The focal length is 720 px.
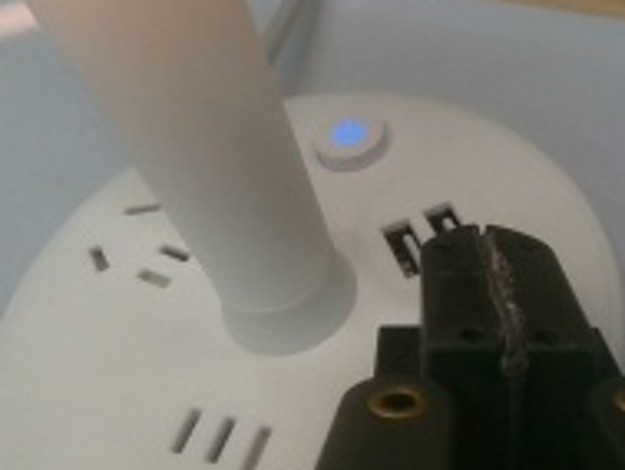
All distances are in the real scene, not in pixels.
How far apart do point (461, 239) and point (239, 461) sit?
0.049 meters

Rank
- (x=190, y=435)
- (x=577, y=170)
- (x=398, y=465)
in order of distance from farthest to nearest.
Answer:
(x=577, y=170) → (x=190, y=435) → (x=398, y=465)

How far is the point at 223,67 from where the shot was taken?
0.282 ft

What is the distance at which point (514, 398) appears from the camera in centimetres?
7.3

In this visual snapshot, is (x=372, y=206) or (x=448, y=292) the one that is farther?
(x=372, y=206)

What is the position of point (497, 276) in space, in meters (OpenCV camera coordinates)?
(0.023, 0.005, 0.086)

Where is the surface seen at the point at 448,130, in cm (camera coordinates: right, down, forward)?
(2.9, -2.2, 15.1)

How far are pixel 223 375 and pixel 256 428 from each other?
0.012m

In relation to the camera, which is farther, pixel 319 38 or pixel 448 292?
pixel 319 38

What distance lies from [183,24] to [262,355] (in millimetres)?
62

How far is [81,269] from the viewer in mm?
149

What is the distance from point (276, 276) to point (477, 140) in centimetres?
5.8

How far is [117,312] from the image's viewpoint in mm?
139

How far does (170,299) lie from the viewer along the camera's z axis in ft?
0.451

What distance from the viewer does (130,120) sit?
0.090 meters

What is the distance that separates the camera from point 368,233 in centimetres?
13.6

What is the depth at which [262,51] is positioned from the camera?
3.64 inches

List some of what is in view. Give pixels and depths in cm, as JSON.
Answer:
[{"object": "blue-lit round button", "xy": [348, 134], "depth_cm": 15.3}, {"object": "white lamp stem", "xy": [157, 71], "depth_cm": 8.3}]
